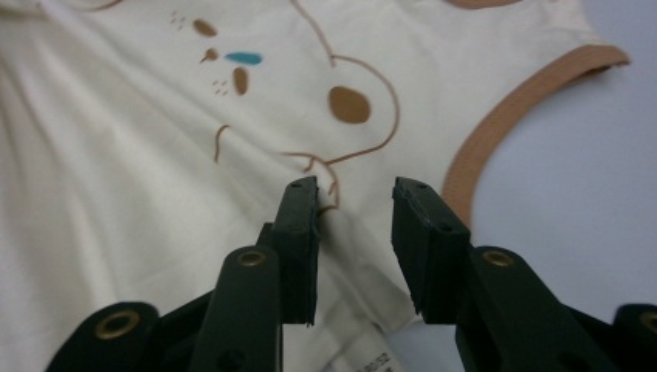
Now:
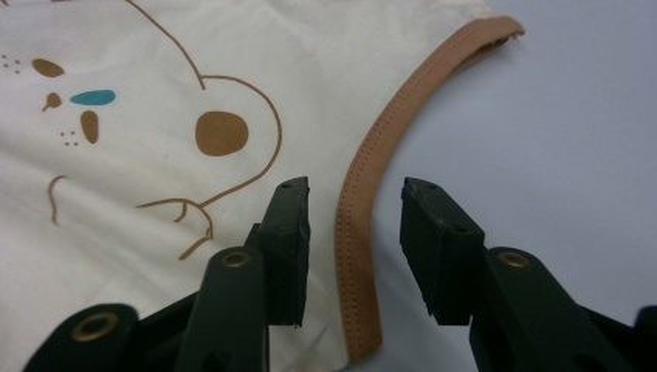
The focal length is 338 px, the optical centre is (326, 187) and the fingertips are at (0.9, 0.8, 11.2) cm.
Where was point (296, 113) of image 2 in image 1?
[413, 100]
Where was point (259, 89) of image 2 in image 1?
[382, 74]
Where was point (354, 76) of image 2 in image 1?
[466, 78]
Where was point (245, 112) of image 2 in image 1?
[368, 92]
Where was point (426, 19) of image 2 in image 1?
[539, 38]
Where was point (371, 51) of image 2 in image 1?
[483, 59]
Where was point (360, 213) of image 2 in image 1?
[463, 193]
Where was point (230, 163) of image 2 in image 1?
[355, 131]
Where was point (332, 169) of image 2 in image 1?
[441, 153]
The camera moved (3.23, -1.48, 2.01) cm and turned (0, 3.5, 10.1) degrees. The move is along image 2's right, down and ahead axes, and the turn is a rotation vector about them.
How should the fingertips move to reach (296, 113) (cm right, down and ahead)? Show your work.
Match in image 1: (413, 100)
Lens distortion: small
With the camera's turn undone = (413, 100) rotated by (0, -3.5, -10.1) degrees = (375, 89)
Disparity in x = 375 − 296 = 79 px
Pixels from centre = 375 − 326 = 49 px
Depth = (focal length × move right − pixels from centre × move ahead) / disparity = (338 × 3.23 − 49 × 2.01) / 79 = (1091.74 − 98.49) / 79 = 993.25 / 79 = 12.6 cm
Right of the camera = (x − centre x) × depth / focal length = (296 − 326) × 12.6 / 338 = -1.1 cm
Down from the camera = (y − centre y) × depth / focal length = (113 − 187) × 12.6 / 338 = -2.8 cm
From the fingertips = (right, down, depth) − fingertips = (-1.1, -2.8, 12.6) − (0.9, 0.8, 11.2) = (-2.0, -3.6, 1.4) cm
Between the fingers? no
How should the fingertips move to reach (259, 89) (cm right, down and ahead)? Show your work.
Match in image 1: (382, 74)
Lens distortion: small
With the camera's turn undone = (382, 74) rotated by (0, -3.5, -10.1) degrees = (341, 69)
Disparity in x = 341 − 259 = 82 px
Pixels from centre = 341 − 326 = 15 px
Depth = (focal length × move right − pixels from centre × move ahead) / disparity = (338 × 3.23 − 15 × 2.01) / 82 = (1091.74 − 30.15) / 82 = 1061.59 / 82 = 12.9 cm
Right of the camera = (x − centre x) × depth / focal length = (259 − 326) × 12.9 / 338 = -2.6 cm
Down from the camera = (y − centre y) × depth / focal length = (89 − 187) × 12.9 / 338 = -3.7 cm
From the fingertips = (right, down, depth) − fingertips = (-2.6, -3.7, 12.9) − (0.9, 0.8, 11.2) = (-3.5, -4.5, 1.7) cm
Between the fingers? no
